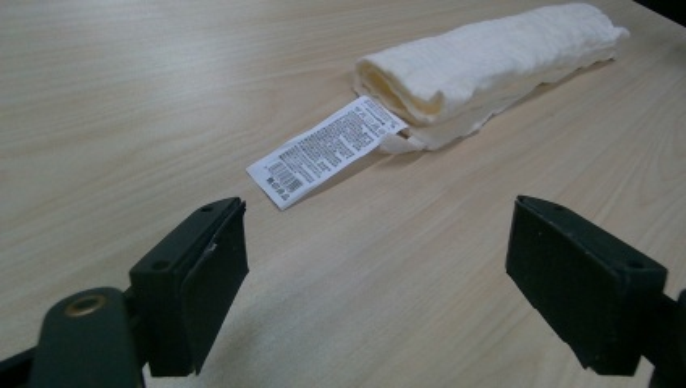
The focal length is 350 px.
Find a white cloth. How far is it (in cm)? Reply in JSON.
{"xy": [453, 76], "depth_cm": 20.6}
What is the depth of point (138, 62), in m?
0.199
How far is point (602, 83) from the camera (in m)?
0.306
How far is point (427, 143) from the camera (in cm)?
20.4
